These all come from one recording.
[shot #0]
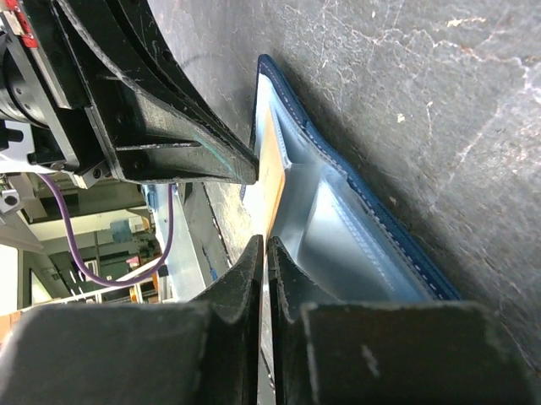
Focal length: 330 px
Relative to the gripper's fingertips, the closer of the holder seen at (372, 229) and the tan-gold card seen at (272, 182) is the tan-gold card.
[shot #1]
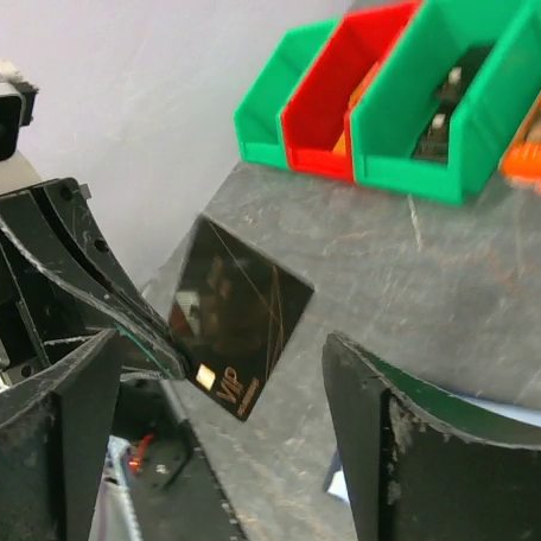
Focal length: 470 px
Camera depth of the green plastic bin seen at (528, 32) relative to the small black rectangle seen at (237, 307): farther.
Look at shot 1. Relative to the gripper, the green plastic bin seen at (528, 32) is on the right.
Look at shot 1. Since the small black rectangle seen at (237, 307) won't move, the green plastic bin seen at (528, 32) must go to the left in the image to meet it.
